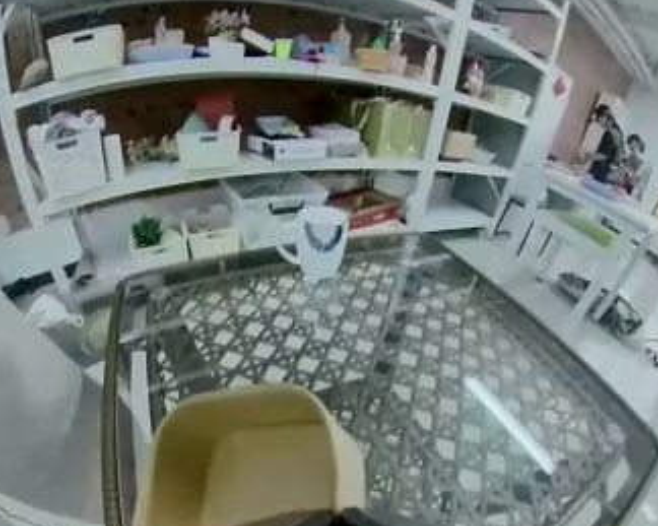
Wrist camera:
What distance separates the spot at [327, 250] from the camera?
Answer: 18.0 in.
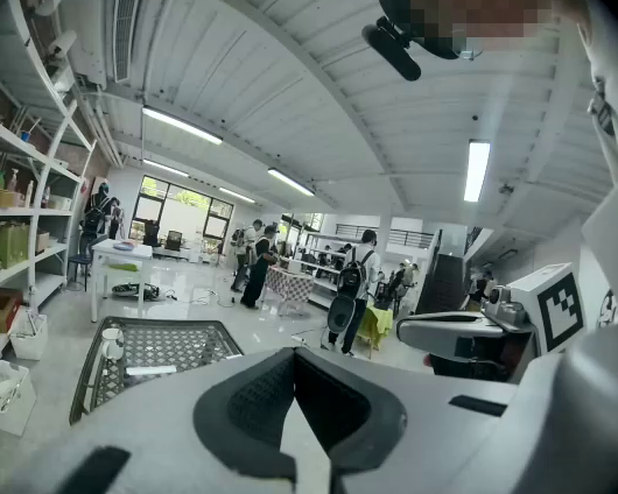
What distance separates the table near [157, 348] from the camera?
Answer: 19.1 in.
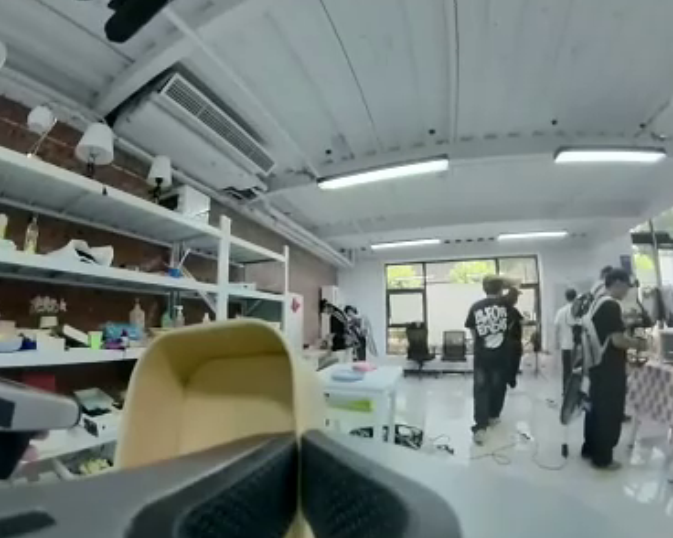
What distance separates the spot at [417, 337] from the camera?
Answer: 218.4 in.
